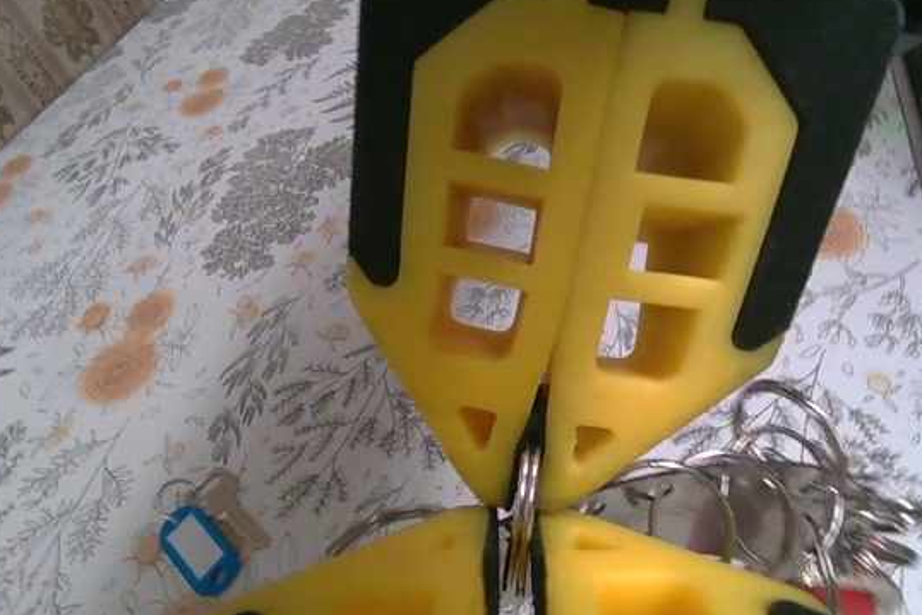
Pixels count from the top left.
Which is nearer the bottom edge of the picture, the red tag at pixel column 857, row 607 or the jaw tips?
The red tag at pixel column 857, row 607 is closer to the bottom edge than the jaw tips.
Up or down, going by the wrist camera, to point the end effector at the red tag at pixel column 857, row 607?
Down, as the camera sees it.
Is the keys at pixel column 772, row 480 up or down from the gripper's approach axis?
The gripper should go down.
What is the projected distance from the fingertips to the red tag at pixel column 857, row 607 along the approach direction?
About 9.1 cm, forward only.
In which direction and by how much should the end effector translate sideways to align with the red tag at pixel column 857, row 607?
12.3 cm right, roughly.
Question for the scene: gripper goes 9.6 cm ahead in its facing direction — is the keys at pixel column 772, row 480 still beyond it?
yep
